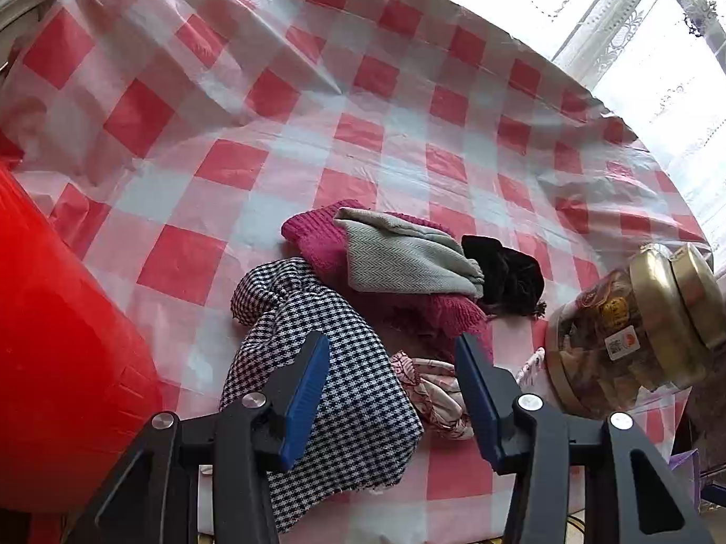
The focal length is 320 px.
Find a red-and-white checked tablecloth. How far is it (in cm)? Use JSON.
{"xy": [237, 100], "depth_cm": 28.2}
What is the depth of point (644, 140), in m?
0.59
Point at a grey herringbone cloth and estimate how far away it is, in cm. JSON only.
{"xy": [400, 253], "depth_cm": 19.7}
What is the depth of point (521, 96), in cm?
44.9
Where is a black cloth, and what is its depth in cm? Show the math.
Location: (510, 274)
Edges: (503, 246), (503, 315)
Apparent span = 315 - 246 = 69 px
Actual span ≈ 6.5 cm
Distance = focal length × actual span / apparent span = 320 × 6.5 / 69 = 30.1 cm
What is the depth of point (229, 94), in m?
0.27
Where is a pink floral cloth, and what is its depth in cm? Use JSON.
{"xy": [438, 389], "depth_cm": 18.0}
